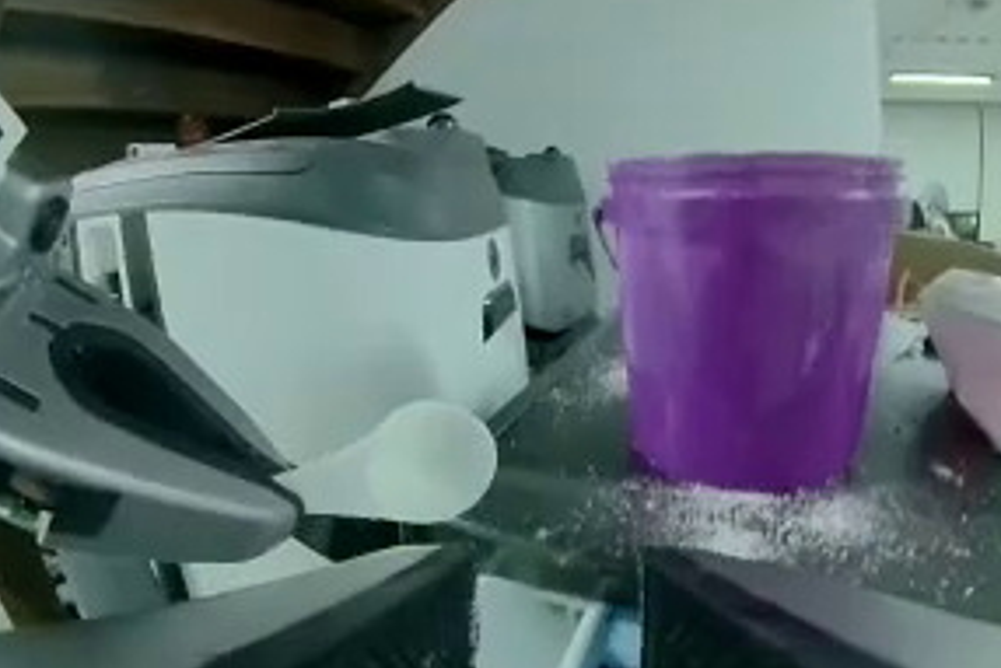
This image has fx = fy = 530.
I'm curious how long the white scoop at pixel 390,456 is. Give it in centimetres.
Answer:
Somewhere around 6.2 cm.
